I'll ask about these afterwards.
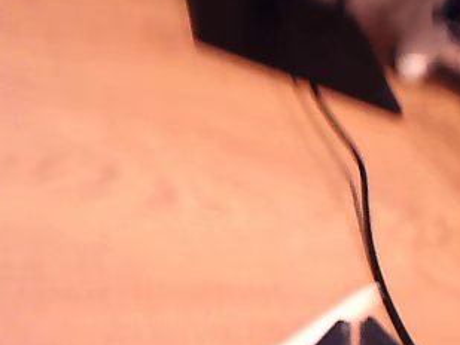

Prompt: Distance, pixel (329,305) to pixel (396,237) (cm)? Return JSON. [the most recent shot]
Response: {"answer_cm": 9.6}

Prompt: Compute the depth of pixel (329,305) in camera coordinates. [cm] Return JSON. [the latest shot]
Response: {"answer_cm": 33.5}

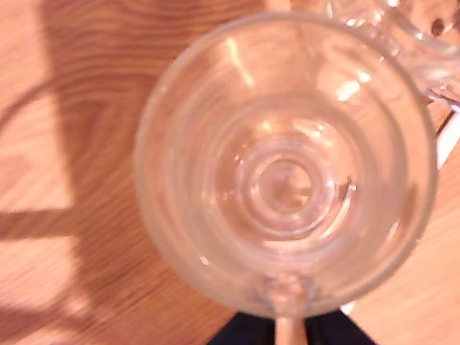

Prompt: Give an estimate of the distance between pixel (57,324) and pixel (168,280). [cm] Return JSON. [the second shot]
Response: {"answer_cm": 4.8}

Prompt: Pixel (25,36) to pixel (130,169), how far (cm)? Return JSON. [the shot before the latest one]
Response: {"answer_cm": 10.7}

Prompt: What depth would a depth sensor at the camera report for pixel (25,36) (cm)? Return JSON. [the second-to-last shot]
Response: {"answer_cm": 39.9}

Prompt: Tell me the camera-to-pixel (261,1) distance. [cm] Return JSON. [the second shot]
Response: {"answer_cm": 24.6}

